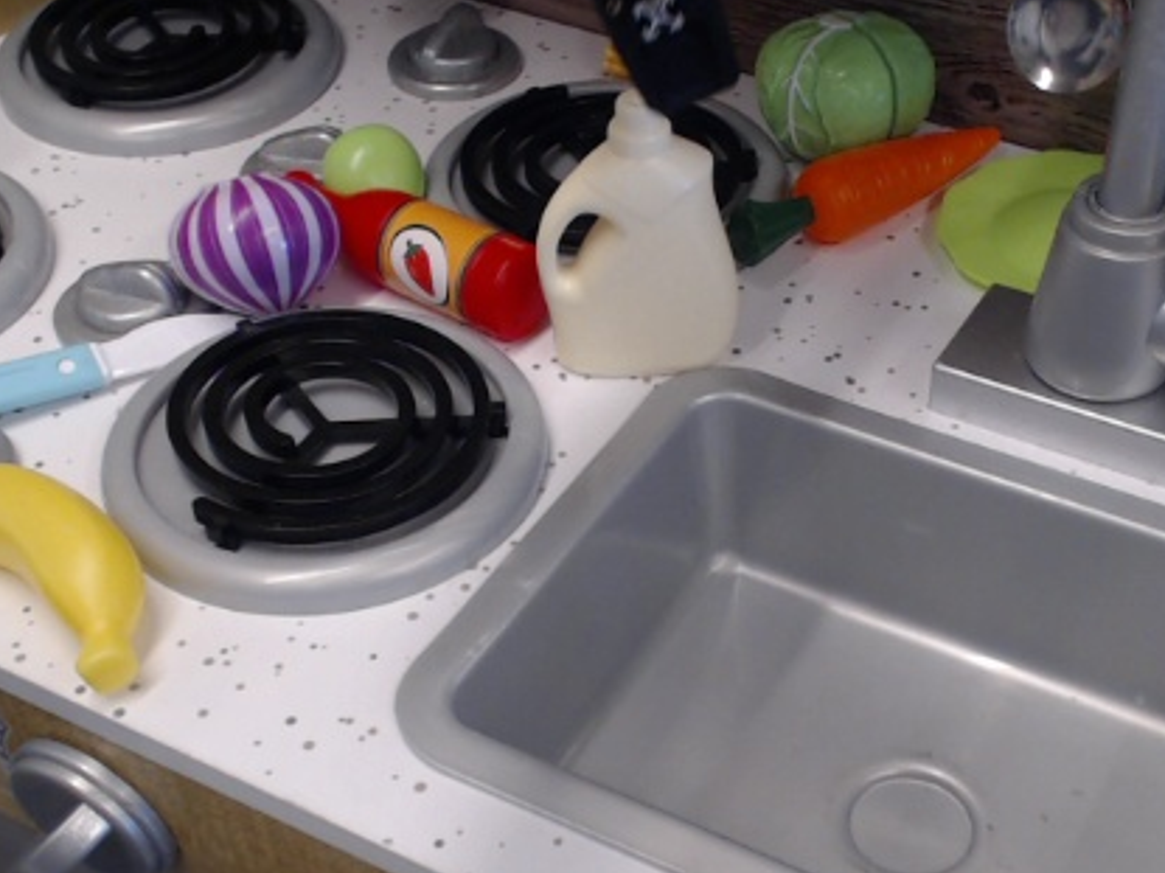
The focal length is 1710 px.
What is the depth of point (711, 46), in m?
0.439
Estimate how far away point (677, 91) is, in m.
0.448
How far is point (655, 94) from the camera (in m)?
0.441
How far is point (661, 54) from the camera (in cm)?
43.9
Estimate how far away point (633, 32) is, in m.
0.422
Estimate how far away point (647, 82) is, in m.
0.437
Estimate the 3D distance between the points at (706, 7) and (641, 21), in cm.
1.9
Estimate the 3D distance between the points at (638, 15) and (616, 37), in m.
0.015
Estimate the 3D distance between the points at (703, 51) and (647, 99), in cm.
1.9
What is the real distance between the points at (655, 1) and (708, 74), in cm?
4.1
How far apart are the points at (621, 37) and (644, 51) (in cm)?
1.5
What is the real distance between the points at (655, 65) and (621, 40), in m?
0.019
